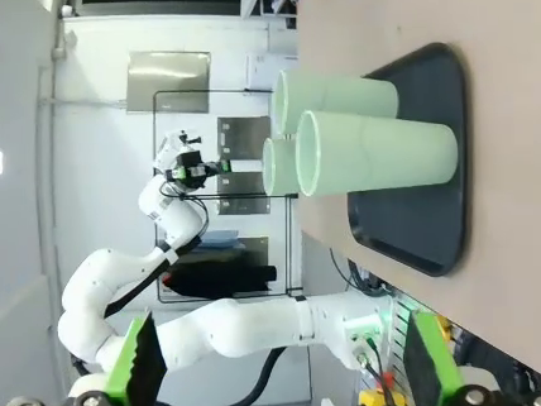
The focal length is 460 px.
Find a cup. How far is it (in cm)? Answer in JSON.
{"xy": [348, 153], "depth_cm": 42.6}
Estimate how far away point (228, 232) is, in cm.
424.3
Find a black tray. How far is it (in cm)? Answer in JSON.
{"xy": [415, 225], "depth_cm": 56.0}
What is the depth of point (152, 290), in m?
4.231
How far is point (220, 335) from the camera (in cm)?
89.6
